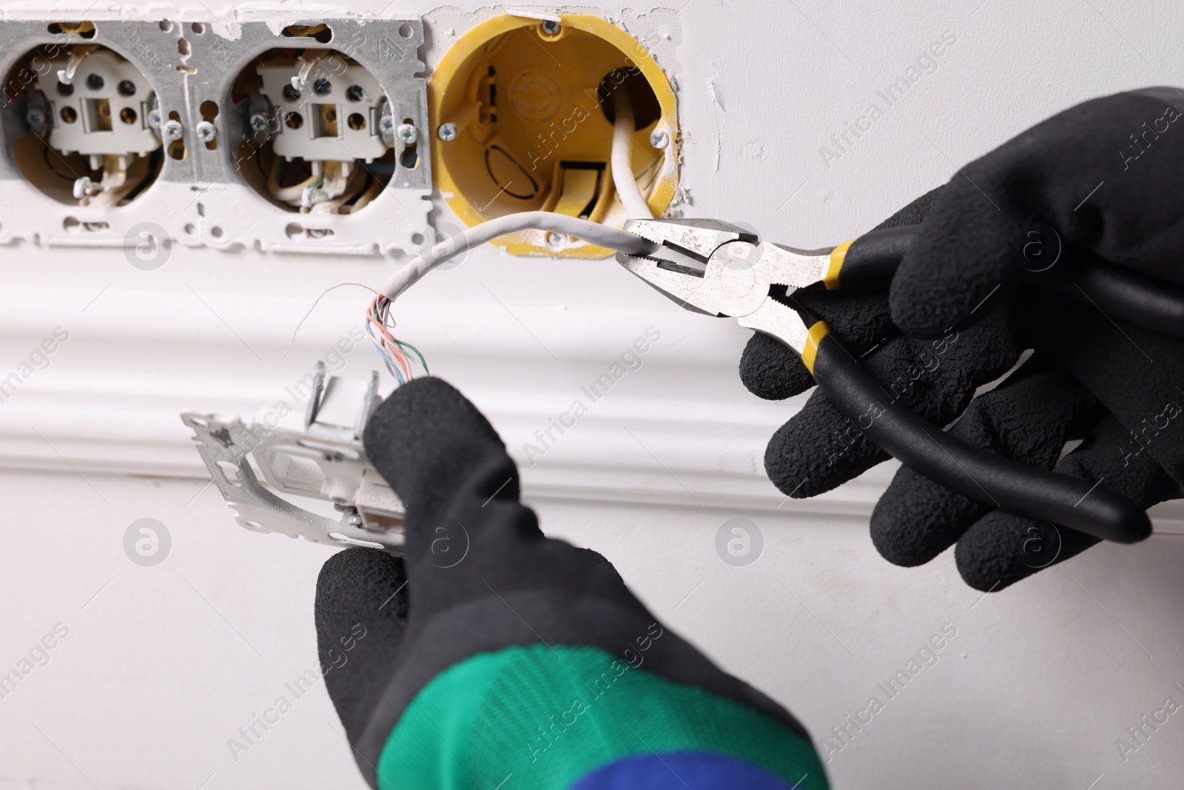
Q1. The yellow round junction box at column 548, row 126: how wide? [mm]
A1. My estimate is 72 mm.

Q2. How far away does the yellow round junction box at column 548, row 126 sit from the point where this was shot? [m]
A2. Around 0.367 m.

